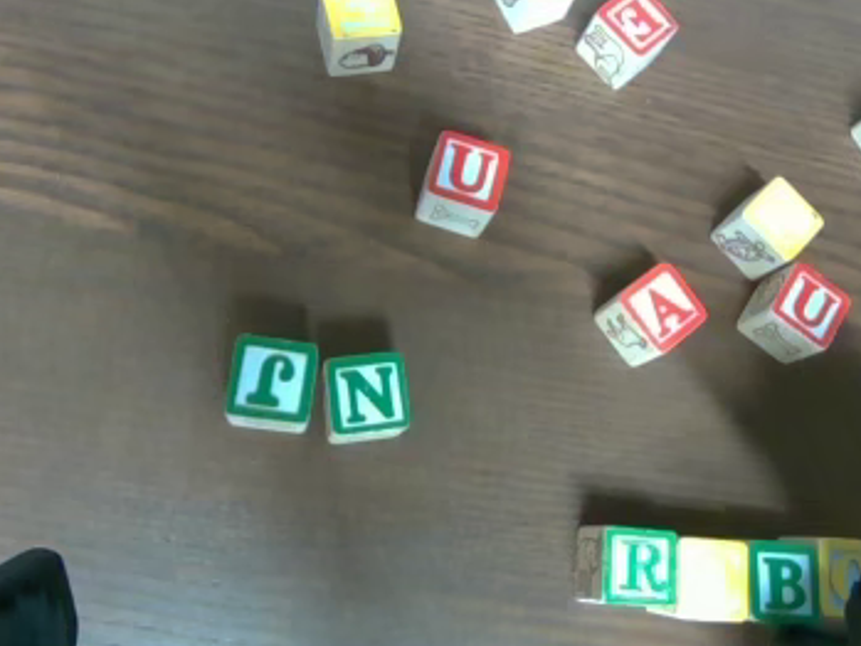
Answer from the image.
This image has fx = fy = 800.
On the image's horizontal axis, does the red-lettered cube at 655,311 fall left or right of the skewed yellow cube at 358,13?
right
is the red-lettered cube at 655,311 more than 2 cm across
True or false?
true
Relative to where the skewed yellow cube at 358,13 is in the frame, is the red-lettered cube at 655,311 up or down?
down
